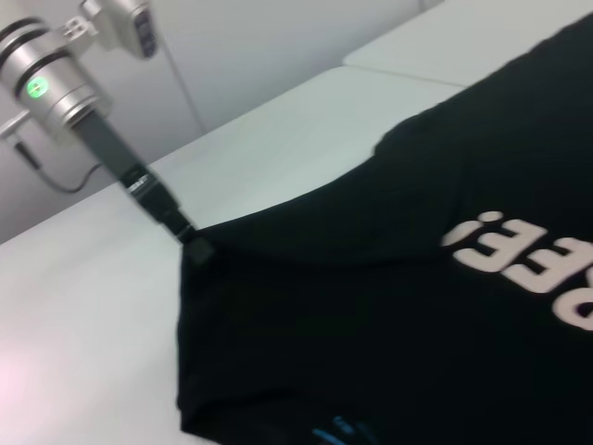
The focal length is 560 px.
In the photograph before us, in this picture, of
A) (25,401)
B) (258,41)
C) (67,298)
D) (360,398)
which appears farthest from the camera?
(258,41)

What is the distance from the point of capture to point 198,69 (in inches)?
31.78

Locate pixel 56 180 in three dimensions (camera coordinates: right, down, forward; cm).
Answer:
(-33.8, -5.9, 77.9)

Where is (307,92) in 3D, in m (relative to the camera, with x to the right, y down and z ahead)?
(0.007, -0.180, 0.774)

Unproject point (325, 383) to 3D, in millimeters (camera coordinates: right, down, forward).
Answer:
(14, 93, 328)

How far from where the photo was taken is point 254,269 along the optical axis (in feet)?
1.46

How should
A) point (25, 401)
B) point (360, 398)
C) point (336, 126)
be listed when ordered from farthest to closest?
point (336, 126) → point (25, 401) → point (360, 398)

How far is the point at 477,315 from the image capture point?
1.089ft

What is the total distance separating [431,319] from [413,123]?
275mm

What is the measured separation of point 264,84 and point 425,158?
0.41 meters

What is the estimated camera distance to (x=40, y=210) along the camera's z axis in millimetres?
782

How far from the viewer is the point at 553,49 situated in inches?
23.73

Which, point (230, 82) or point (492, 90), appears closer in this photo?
point (492, 90)

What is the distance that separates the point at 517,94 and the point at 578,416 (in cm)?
36.9

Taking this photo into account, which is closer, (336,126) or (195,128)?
(336,126)

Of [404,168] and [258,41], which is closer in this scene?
[404,168]

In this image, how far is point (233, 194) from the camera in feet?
1.94

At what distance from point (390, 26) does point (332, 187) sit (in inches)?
19.06

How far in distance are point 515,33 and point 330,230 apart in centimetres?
40.2

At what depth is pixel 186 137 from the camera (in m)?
0.84

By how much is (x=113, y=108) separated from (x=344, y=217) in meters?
0.46

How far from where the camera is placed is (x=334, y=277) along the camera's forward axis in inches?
15.99

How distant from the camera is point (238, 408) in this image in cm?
33.5
